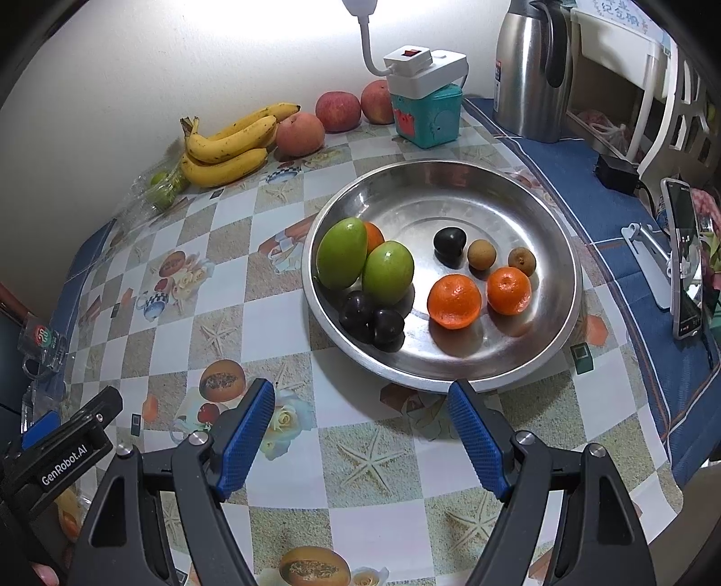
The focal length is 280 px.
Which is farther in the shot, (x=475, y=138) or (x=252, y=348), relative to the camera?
(x=475, y=138)

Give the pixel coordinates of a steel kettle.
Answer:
[532, 68]

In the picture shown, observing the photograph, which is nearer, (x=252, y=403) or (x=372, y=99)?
(x=252, y=403)

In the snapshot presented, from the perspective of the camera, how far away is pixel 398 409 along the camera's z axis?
185 millimetres

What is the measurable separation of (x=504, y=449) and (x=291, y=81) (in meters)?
0.556

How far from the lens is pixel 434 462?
0.162 m

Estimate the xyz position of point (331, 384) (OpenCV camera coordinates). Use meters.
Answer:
(-0.021, 0.056, 0.202)

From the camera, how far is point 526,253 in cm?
19.6

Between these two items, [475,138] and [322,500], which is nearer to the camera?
[322,500]

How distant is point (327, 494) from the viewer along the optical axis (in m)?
0.163

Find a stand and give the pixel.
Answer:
[652,272]

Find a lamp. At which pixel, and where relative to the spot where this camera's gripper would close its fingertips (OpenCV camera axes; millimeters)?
(426,108), offset (81, -280, 134)

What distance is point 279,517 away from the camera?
0.158 m

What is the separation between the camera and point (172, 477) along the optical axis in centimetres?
5.4

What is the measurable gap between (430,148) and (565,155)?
224 millimetres

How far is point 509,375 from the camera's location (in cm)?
14.9

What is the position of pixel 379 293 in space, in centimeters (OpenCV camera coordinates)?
(1.5, -1.2, 20.2)

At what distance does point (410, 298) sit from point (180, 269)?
0.288m

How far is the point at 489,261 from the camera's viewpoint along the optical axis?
20.8 cm

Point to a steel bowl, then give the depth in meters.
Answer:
[499, 203], 0.241 meters

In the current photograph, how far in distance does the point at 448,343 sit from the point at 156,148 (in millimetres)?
646
